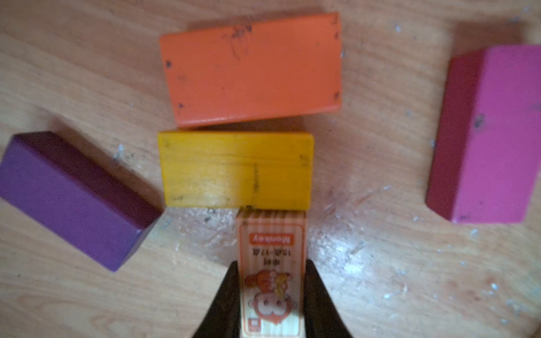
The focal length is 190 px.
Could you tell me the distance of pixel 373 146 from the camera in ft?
0.273

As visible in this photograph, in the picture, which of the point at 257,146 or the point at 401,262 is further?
the point at 401,262

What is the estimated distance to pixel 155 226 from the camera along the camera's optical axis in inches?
3.80

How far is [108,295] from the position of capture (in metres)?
0.107

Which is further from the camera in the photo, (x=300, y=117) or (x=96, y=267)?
(x=96, y=267)

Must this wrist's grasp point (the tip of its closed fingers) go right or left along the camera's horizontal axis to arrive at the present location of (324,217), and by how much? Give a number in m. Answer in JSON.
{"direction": "right", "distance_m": 0.024}

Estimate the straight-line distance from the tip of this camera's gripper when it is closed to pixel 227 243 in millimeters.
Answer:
27

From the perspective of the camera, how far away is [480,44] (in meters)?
0.074

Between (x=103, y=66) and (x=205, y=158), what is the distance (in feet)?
0.191

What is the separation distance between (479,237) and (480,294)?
0.032m

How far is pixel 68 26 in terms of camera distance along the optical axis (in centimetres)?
7.6

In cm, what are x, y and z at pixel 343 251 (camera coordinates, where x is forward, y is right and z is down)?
(9.6, 3.5, 4.2)

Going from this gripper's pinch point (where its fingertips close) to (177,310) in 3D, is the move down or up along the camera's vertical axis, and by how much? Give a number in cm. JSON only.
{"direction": "down", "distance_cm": 2.8}

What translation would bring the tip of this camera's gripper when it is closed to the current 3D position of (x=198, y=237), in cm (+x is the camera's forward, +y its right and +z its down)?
(0.1, -3.9, -1.5)

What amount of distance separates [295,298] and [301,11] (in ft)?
0.365

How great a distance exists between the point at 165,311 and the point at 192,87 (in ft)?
0.384

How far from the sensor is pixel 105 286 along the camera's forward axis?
10.6 centimetres

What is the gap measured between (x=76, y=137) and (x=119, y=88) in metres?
0.031

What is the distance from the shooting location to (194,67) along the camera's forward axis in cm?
6.6

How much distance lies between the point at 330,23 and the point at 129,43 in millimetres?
79

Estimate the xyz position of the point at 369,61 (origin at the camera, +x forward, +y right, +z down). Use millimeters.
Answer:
(76, 38, -38)

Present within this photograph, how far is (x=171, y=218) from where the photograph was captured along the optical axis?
95 mm

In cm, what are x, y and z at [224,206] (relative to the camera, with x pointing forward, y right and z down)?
(7.7, -2.0, 1.6)

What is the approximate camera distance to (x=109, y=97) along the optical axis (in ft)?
0.270
